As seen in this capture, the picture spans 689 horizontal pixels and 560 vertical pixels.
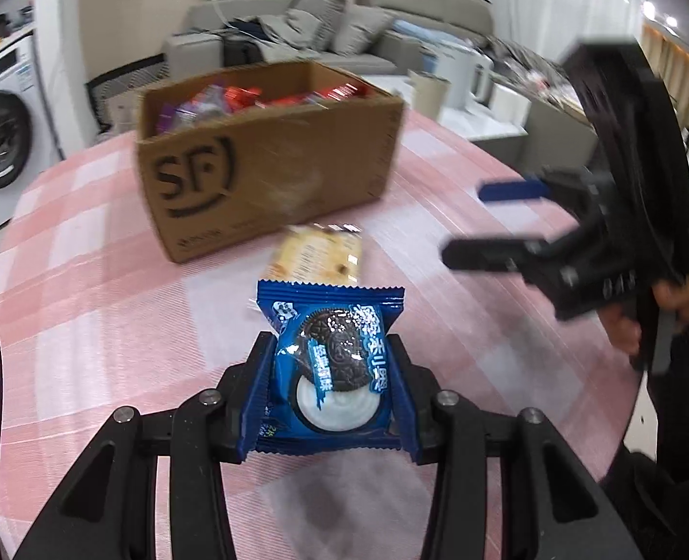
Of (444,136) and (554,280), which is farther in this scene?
(444,136)

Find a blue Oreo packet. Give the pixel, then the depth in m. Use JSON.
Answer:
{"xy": [333, 366], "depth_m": 0.102}

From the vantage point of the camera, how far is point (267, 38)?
4.307 feet

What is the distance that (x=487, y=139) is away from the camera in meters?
0.901

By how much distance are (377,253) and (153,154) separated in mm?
204

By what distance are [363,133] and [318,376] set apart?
232mm

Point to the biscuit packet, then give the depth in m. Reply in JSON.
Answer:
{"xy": [318, 255], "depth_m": 0.244}

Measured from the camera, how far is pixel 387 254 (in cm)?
26.8

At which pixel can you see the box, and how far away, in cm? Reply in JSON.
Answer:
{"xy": [265, 173], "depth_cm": 23.3}

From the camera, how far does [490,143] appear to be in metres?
0.929

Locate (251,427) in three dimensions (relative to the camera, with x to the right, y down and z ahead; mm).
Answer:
(-26, 42, 75)

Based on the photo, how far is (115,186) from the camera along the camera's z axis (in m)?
0.329

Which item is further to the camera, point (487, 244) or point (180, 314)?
point (180, 314)

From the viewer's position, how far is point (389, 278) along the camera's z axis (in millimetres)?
249

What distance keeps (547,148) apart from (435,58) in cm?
76.0

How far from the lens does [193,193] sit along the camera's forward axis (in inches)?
8.12

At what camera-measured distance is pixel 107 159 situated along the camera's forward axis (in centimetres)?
38.9

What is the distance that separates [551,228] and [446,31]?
3.462 meters

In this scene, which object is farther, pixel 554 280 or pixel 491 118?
pixel 491 118

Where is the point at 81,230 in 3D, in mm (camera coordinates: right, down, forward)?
(-328, -57, 261)
